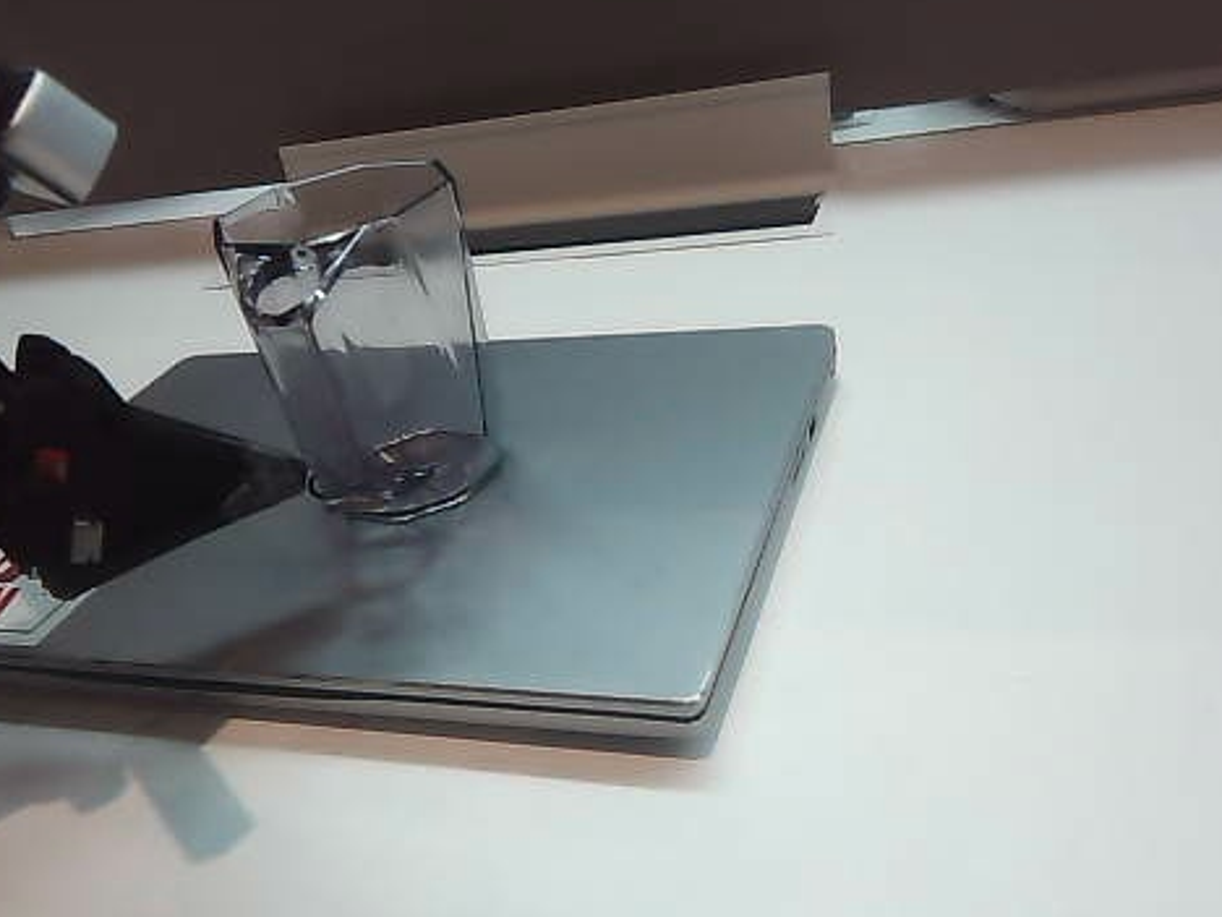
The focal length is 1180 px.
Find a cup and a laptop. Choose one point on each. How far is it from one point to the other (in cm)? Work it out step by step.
Cup: at (351, 278), depth ≈ 35.1 cm
Laptop: at (583, 599), depth ≈ 35.1 cm
Difference in the image plane ≈ 11.7 cm
Depth difference = 35.1 - 35.1 = 0.0 cm
Total distance = √(difference in the image plane² + depth difference²) = √(11.7² + 0.0²) = 11.7 cm
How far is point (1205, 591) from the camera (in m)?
0.33
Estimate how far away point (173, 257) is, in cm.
83.4
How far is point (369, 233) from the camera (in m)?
0.35
